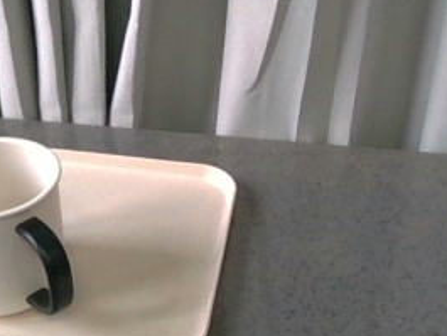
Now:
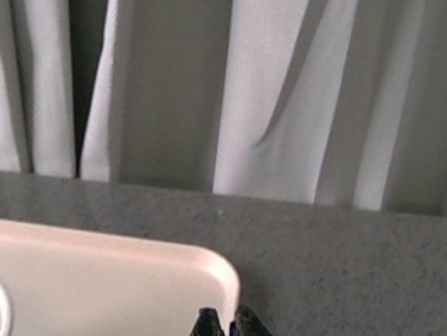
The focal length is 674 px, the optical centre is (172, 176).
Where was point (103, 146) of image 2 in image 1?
[129, 96]
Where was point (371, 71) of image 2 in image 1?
[334, 28]
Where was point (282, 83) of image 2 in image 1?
[267, 38]
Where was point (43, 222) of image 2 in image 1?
[82, 155]
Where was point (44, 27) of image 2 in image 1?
[85, 0]
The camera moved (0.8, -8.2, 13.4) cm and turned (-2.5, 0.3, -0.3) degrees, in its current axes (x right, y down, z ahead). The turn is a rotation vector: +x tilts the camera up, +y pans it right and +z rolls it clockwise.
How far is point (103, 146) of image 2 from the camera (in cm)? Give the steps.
Match in image 1: (129, 96)
Lens distortion: small
With the camera's turn undone = (129, 96) rotated by (2.5, -0.3, 0.3) degrees = (126, 66)
Shift in y = 66 - 146 = -80 px
Pixels from centre = 66 - 176 = -110 px
Depth = (focal length · move down - pixels from centre · move ahead) / shift = (674 · (-8.2) - (-110) · 13.4) / (-80) = (-5526.8 - (-1474)) / (-80) = -4052.8 / (-80) = 50.7 cm
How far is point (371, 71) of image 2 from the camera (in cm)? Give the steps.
Match in image 1: (334, 28)
Lens distortion: small
With the camera's turn undone = (334, 28) rotated by (2.5, -0.3, 0.3) degrees = (333, -2)
Shift in y = -2 - 71 = -73 px
Pixels from centre = -2 - 176 = -178 px
Depth = (focal length · move down - pixels from centre · move ahead) / shift = (674 · (-8.2) - (-178) · 13.4) / (-73) = (-5526.8 - (-2385.2)) / (-73) = -3141.6 / (-73) = 43.0 cm
